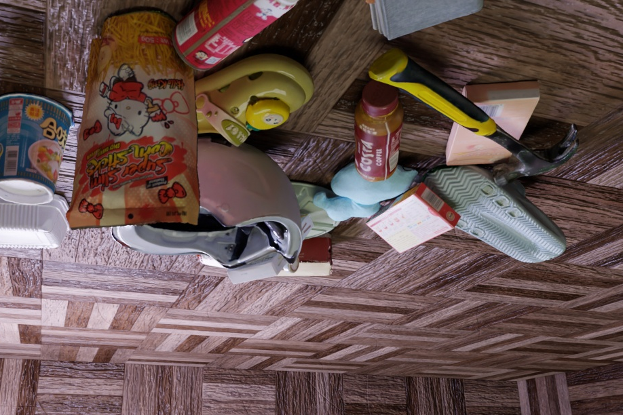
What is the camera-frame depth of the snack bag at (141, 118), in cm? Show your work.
Opposite edges: (126, 12), (134, 225)
True size parallel to the image plane: about 20.7 cm
Apparent size = sqrt((134 - 126)^2 + (225 - 12)^2) = 213 px
Focal length: about 620 px
Depth = focal length * true size / apparent size = 620 * 20.7 / 213 = 60.3 cm
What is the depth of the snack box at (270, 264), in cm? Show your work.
Opposite edges: (230, 281), (312, 223)
True size parallel to the image plane: about 15.8 cm
Apparent size = sqrt((312 - 230)^2 + (281 - 223)^2) = 100 px
Depth = focal length * true size / apparent size = 620 * 15.8 / 100 = 98.0 cm
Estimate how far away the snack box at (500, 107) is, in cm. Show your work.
Opposite edges: (445, 163), (538, 82)
True size parallel to the image plane: about 15.5 cm
Apparent size = sqrt((538 - 445)^2 + (163 - 82)^2) = 123 px
Depth = focal length * true size / apparent size = 620 * 15.5 / 123 = 78.1 cm
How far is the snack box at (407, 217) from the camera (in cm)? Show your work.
Opposite edges: (386, 242), (443, 200)
True size parallel to the image plane: about 10.7 cm
Apparent size = sqrt((443 - 386)^2 + (242 - 200)^2) = 71 px
Depth = focal length * true size / apparent size = 620 * 10.7 / 71 = 93.4 cm
